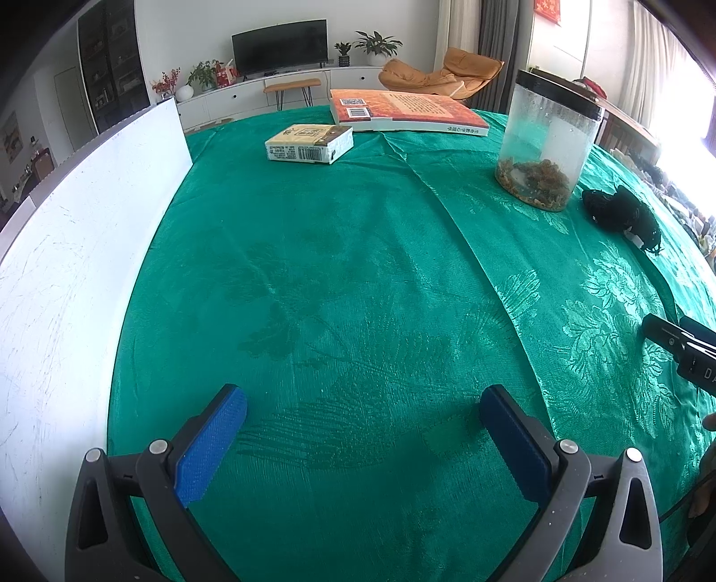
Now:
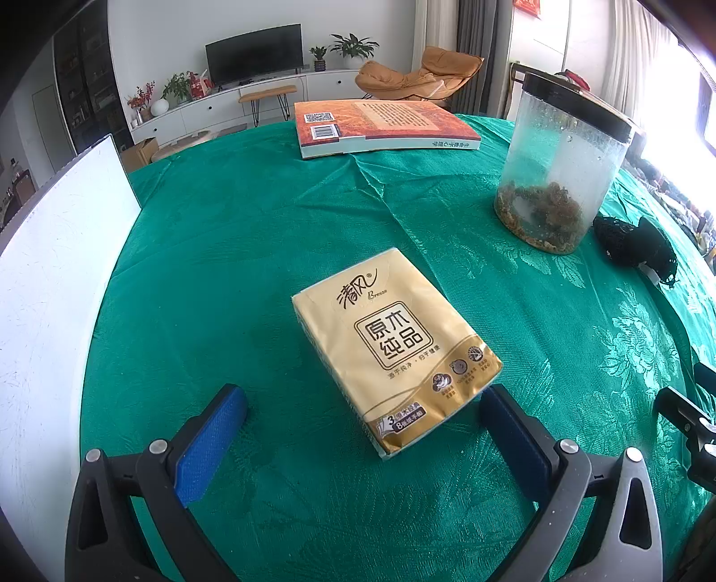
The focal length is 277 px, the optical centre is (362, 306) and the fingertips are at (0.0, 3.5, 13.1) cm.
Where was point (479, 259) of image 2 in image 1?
[479, 203]
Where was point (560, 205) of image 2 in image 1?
[550, 175]
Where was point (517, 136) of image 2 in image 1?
[512, 121]
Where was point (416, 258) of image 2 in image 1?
[430, 197]
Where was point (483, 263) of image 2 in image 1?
[482, 206]
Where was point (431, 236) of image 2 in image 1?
[442, 186]
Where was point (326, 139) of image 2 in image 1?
[360, 118]
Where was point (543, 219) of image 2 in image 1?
[534, 185]
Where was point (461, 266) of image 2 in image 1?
[464, 205]
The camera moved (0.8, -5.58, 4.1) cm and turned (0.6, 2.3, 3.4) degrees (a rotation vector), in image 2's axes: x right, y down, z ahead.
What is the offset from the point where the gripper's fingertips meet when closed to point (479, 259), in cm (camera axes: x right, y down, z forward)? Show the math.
In image 1: (479, 203)
Lens distortion: too large to triangulate
Depth ≈ 15.7 cm
Right of the camera ≈ 7.2 cm
Down from the camera ≈ -2.9 cm
From the fingertips = (right, down, depth) - fingertips = (7.2, -2.9, 15.7) - (0.0, 3.5, 13.1) = (7.2, -6.4, 2.6) cm
Would closing now pinch that exact spot? no
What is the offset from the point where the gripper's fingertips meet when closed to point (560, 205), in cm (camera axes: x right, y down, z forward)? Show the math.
In image 1: (550, 175)
Lens distortion: too large to triangulate
Depth ≈ 13.7 cm
Right of the camera ≈ 13.0 cm
Down from the camera ≈ -6.6 cm
From the fingertips = (right, down, depth) - fingertips = (13.0, -6.6, 13.7) - (0.0, 3.5, 13.1) = (13.0, -10.1, 0.6) cm
Would closing now pinch that exact spot? no
